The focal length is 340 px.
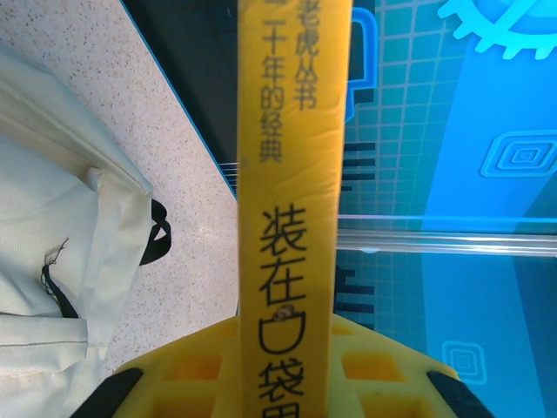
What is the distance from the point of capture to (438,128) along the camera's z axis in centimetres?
53.0

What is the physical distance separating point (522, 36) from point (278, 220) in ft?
1.62

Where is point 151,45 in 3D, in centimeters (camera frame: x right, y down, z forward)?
(-17.6, -22.6, 46.7)

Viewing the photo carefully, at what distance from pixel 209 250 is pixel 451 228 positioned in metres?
0.54

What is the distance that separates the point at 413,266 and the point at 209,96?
23.24 inches

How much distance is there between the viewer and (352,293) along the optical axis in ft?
2.60

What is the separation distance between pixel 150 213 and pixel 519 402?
28.32 inches

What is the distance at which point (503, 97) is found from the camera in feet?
1.52

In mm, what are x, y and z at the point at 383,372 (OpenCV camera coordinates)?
(21, 33, 67)

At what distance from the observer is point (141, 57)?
1.419 feet

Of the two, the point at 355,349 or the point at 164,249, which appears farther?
the point at 164,249

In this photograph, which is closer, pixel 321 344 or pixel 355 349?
pixel 321 344

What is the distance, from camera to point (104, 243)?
33.8cm

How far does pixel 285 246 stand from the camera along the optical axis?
0.04 meters

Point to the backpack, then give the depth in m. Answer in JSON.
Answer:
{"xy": [52, 252], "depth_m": 0.261}

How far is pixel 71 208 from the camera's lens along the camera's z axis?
0.26 metres

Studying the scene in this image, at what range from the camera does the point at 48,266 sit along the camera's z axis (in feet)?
0.87

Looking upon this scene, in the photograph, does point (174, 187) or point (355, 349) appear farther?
point (174, 187)
